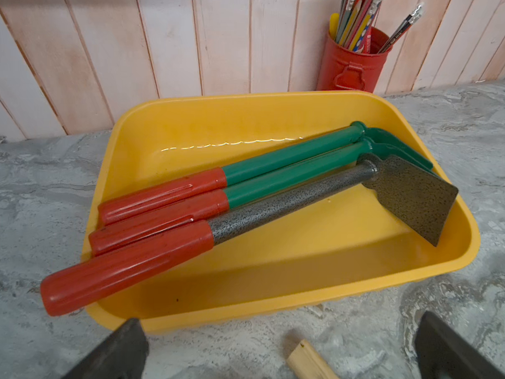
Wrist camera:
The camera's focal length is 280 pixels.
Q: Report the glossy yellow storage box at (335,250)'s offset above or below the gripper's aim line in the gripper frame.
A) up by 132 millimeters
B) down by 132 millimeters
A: B) down by 132 millimeters
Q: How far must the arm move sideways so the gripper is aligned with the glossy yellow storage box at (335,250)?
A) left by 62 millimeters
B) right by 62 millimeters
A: B) right by 62 millimeters
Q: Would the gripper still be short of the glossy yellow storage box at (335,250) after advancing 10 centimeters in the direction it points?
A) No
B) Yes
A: B) Yes
